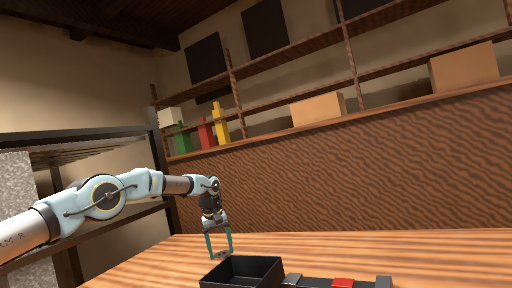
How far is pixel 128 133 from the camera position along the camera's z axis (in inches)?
67.84

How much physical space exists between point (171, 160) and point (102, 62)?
1654 millimetres

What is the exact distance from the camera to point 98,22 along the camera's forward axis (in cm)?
283.1

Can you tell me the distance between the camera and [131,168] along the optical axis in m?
3.55

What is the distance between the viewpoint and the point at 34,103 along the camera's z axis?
2750mm

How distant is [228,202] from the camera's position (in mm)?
2990

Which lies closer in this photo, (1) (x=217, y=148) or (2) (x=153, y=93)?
(1) (x=217, y=148)

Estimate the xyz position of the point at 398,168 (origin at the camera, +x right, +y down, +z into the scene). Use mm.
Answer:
(1152, 198, 2094)

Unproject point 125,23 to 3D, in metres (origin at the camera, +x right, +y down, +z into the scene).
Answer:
(-1.575, -1.454, 3.125)

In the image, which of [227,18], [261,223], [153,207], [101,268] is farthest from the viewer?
[227,18]

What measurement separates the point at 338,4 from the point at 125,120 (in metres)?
3.01

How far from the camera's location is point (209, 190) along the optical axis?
834mm

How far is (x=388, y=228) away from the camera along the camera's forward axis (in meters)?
2.18

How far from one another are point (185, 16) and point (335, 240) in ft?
11.24

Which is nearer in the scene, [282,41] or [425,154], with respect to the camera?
[425,154]

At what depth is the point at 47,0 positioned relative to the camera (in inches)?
95.95

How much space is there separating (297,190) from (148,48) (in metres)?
3.33

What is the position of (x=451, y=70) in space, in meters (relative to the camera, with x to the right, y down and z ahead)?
(1.397, -0.525, 1.851)

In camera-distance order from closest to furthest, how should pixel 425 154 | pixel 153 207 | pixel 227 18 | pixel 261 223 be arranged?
1. pixel 153 207
2. pixel 425 154
3. pixel 261 223
4. pixel 227 18

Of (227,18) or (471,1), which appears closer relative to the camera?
(471,1)

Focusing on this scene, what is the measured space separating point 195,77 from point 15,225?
132.51 inches

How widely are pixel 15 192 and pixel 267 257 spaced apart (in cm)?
115.5

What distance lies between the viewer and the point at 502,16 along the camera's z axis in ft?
7.11
